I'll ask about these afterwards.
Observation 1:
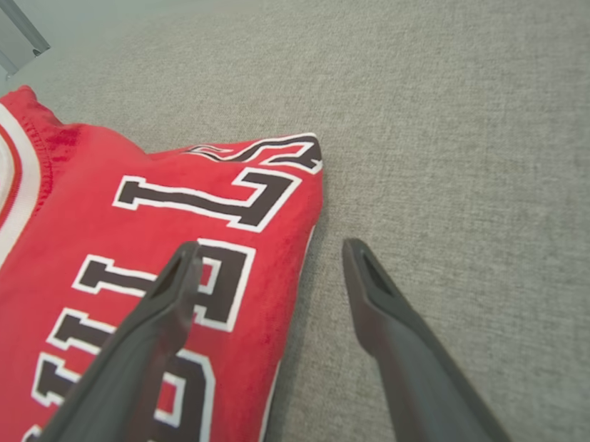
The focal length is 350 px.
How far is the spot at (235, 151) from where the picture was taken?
148 mm
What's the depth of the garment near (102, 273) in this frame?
115 mm
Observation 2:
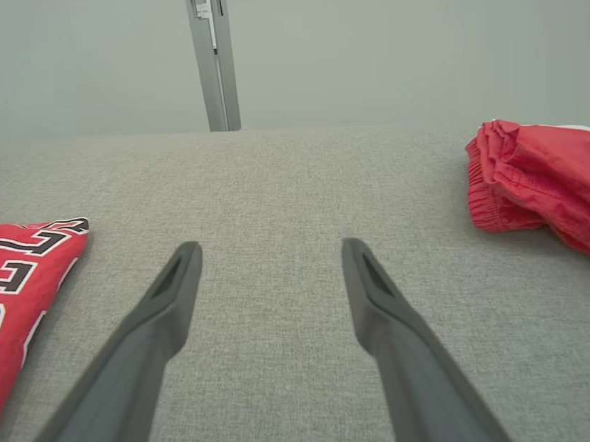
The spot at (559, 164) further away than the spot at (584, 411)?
Yes
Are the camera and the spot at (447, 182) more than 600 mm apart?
No
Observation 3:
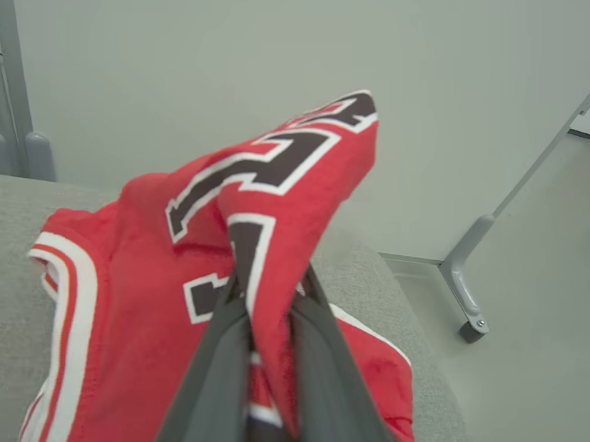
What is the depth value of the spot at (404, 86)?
634 mm
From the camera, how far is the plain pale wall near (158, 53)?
524 mm
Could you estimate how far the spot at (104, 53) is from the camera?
505 mm
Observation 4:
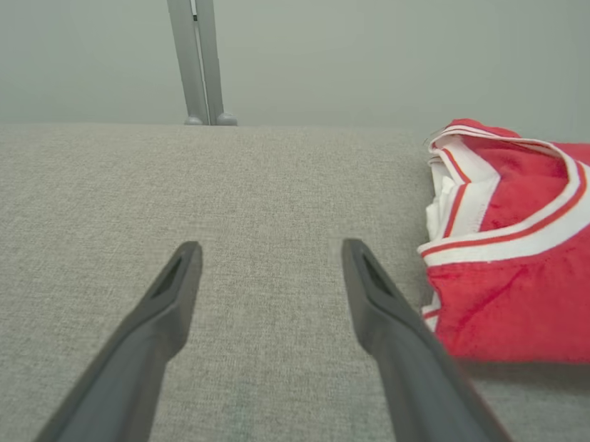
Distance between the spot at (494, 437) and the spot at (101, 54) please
750 mm
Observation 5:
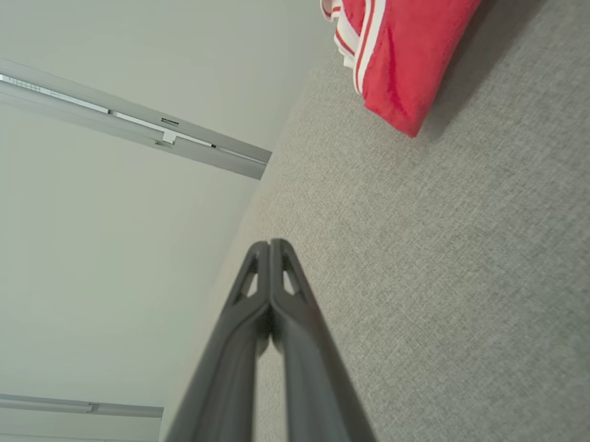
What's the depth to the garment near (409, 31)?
170 mm
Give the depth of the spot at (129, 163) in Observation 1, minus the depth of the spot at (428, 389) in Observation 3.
-131 mm
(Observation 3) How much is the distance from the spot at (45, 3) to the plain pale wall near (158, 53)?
162 mm
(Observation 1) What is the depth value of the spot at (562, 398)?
93 mm
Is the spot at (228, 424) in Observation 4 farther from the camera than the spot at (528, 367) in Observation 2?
No
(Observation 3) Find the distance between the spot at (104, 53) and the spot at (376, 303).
522 mm
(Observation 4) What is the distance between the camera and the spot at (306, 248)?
222 mm
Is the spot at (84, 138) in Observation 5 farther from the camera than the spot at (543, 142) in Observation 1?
Yes
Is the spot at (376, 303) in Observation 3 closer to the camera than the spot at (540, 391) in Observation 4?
No
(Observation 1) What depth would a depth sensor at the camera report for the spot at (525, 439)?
91 mm
